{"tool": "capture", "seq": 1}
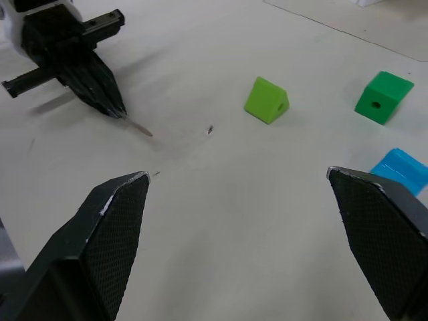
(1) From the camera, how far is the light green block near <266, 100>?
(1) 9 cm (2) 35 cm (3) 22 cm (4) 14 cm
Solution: 3
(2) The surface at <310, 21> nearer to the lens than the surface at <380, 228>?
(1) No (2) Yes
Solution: 1
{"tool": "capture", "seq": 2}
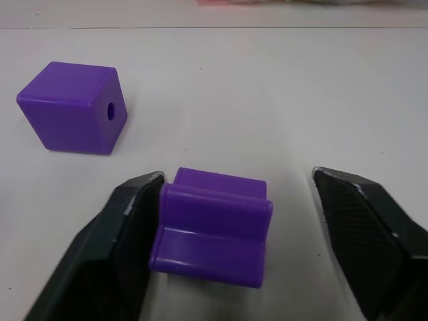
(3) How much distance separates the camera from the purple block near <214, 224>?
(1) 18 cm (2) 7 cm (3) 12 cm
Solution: 2
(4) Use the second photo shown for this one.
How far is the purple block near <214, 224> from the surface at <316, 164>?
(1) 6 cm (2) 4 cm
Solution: 1
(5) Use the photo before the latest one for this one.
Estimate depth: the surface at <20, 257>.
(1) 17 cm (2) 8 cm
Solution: 1
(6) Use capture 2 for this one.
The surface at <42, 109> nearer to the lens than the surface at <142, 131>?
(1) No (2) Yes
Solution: 2
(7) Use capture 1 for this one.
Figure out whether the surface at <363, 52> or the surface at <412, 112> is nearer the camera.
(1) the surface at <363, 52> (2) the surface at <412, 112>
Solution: 2
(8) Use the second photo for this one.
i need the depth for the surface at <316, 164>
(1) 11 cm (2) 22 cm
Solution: 1
